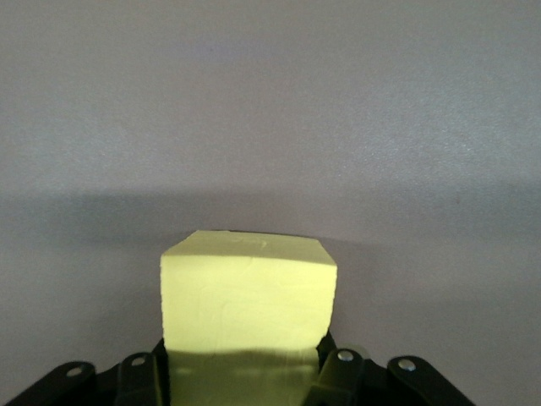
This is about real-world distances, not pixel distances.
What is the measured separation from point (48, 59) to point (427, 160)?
210 mm

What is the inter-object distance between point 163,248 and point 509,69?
20.4cm

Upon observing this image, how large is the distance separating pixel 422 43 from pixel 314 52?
0.056 meters

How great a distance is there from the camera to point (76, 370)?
0.343ft

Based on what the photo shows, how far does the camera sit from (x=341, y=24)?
0.550 feet

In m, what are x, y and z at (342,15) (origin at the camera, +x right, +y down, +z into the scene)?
(0.036, -0.097, 0.167)

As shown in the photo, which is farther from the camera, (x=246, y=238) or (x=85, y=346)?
(x=85, y=346)

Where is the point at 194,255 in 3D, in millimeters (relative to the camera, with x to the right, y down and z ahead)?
(-27, 18, 114)

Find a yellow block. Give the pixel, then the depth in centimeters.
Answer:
[247, 314], 11.4 centimeters

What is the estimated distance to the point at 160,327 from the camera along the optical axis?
18.1 centimetres

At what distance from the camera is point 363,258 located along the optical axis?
176 millimetres

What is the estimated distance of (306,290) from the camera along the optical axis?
114 millimetres

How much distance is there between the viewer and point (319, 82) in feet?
0.558

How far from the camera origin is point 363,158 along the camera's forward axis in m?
0.172

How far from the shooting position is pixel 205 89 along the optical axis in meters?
0.173

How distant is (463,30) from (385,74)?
45 mm

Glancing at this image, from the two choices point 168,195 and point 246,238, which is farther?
point 168,195
